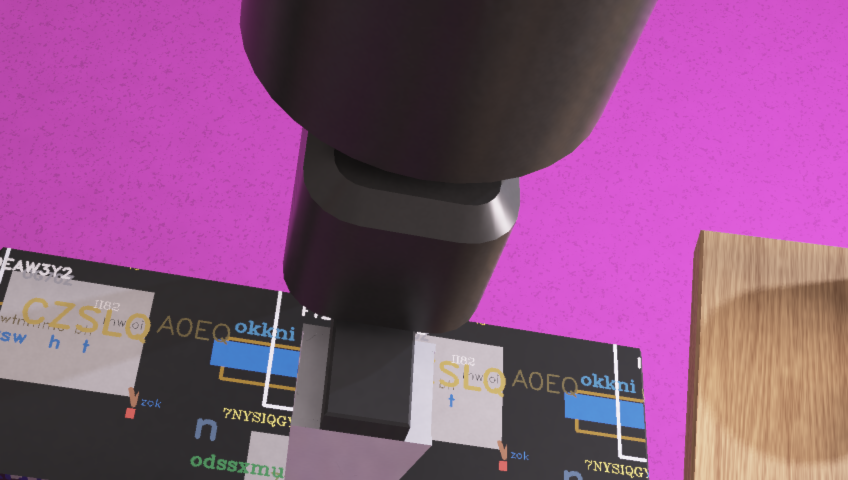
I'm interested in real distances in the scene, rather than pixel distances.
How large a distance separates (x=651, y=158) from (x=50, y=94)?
915 millimetres

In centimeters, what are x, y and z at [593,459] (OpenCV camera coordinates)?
(4.4, 5.6, 30.1)

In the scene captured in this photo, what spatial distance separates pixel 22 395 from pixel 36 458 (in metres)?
0.017

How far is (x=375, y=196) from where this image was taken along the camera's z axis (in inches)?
7.20

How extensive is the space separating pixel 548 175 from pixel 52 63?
2.613 ft

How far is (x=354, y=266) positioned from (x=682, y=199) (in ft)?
4.996

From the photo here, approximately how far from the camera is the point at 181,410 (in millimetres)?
285

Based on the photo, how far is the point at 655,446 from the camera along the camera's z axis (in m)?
1.449

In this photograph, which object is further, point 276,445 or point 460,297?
point 276,445

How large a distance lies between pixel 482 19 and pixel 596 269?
4.800 ft

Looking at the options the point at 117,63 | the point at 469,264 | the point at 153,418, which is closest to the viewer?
the point at 469,264

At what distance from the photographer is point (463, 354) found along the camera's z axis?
311 mm

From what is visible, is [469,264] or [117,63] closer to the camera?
[469,264]

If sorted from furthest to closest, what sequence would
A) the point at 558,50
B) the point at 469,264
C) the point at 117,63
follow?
the point at 117,63, the point at 469,264, the point at 558,50

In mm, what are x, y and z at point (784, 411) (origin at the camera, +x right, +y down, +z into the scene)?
(204, 97, 665)

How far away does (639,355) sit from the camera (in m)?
0.322

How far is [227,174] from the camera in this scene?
1705 millimetres

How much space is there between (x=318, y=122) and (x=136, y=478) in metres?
0.129

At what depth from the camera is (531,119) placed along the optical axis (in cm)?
17.5

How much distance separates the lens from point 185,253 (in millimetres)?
1626

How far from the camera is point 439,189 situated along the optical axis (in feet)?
0.609

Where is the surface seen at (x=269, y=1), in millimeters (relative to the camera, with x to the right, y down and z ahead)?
(-23, -36, 175)
